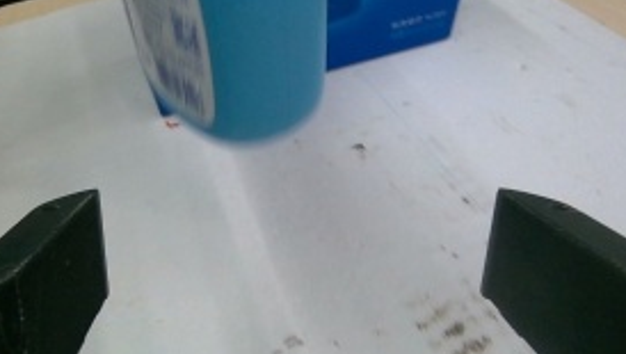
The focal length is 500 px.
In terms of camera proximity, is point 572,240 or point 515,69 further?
point 515,69

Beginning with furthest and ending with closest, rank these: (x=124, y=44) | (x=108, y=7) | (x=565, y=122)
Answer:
(x=108, y=7) > (x=124, y=44) > (x=565, y=122)

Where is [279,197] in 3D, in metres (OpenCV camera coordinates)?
(-0.022, 0.013, 0.311)

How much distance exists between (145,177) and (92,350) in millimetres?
121

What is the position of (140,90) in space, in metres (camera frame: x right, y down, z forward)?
(-0.138, -0.070, 0.385)

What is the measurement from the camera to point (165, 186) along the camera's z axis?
31.7 centimetres

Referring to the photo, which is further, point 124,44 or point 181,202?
point 124,44

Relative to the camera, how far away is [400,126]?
0.355 metres

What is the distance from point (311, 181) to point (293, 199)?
0.063 feet

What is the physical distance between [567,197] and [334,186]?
136 millimetres

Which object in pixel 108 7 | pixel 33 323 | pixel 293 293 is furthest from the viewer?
pixel 108 7

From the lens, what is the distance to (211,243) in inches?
11.29

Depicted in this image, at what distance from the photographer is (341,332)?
25.2cm

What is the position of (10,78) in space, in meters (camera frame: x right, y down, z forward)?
(-0.261, -0.085, 0.400)

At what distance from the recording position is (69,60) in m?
0.417

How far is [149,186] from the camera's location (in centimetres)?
31.7

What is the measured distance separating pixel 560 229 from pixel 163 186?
0.268 m

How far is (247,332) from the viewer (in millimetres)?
250

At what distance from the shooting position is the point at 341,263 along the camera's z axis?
27.9 cm

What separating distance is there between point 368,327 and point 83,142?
0.238 meters

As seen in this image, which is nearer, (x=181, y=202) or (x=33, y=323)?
(x=33, y=323)

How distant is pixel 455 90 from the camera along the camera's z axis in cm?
38.2

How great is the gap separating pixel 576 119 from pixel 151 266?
29.6 cm
